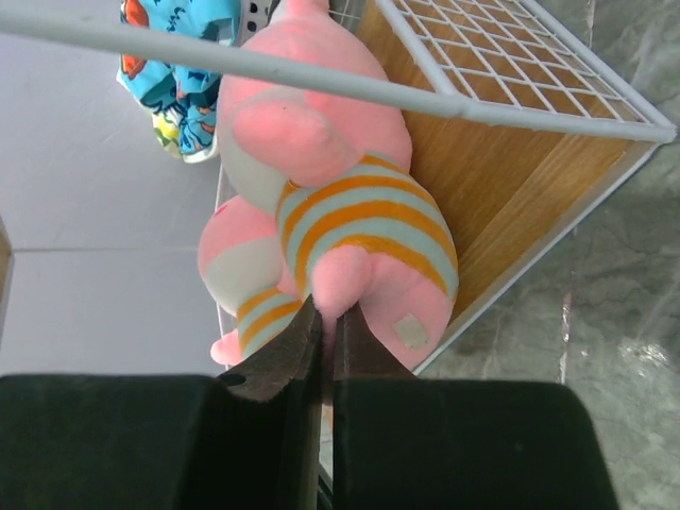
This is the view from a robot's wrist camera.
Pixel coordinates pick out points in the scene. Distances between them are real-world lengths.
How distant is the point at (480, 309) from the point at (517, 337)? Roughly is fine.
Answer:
2 cm
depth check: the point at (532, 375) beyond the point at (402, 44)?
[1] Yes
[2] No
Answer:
[2]
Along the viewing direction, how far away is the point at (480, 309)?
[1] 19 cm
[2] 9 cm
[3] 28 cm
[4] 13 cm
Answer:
[1]
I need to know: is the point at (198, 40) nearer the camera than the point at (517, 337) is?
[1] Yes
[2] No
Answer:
[1]
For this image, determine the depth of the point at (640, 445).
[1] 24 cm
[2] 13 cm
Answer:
[2]
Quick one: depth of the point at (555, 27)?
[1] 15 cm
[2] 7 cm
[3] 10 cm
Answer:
[1]
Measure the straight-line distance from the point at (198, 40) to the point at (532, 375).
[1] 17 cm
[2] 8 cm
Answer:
[1]
